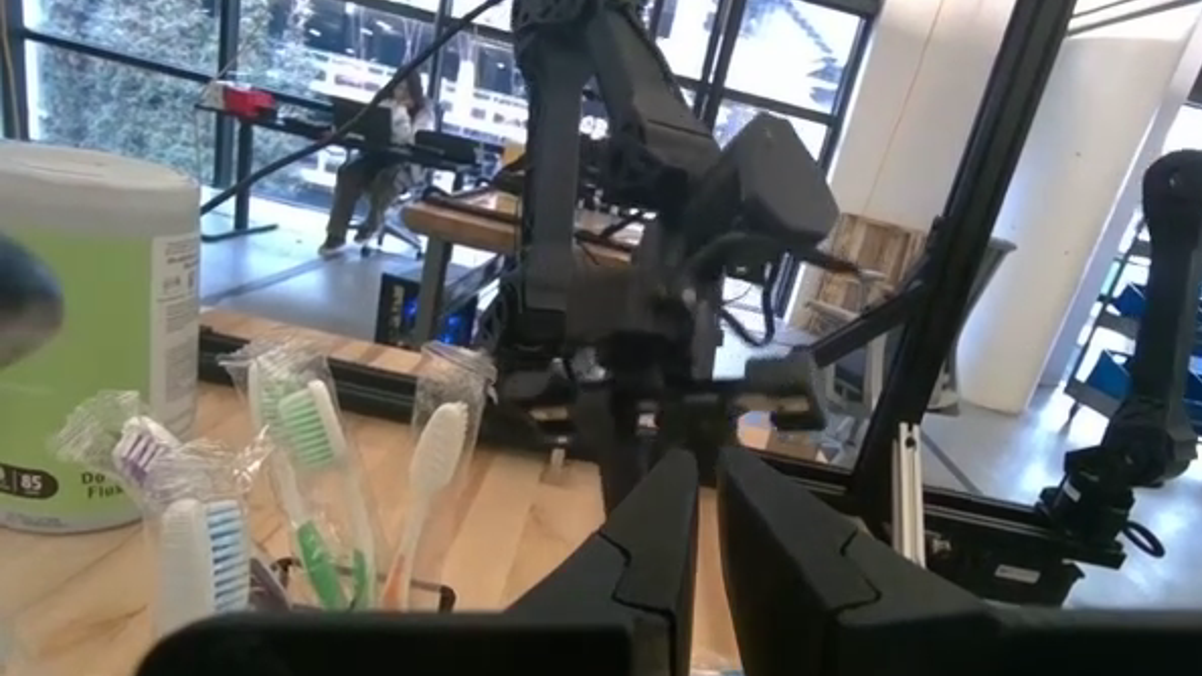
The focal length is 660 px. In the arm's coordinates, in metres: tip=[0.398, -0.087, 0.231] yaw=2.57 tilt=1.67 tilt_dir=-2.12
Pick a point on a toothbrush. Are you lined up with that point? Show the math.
Toothbrush: at (438, 452)
Going straight down, the gripper lands: below the picture
Offset right in the picture ≈ -0.070 m
Offset up in the picture ≈ 0.106 m
Picture right, in the arm's axes = (cos(yaw), sin(yaw)) = (cos(2.57), sin(2.57)) = (-0.841, 0.541)
Picture up, in the arm's axes = (-sin(yaw), cos(yaw)) = (-0.541, -0.841)
Move = offset right * picture right + offset up * picture up = -0.070 * (-0.841, 0.541) + 0.106 * (-0.541, -0.841) = (0.002, -0.127) m
Target = tip + move = (0.398, -0.087) + (0.002, -0.127) = (0.400, -0.214) m
Length of the move = sqrt(0.002^2 + (-0.127)^2) = 0.127 m
Lined up (within 0.02 m)? 0.127 >= 0.02, so no
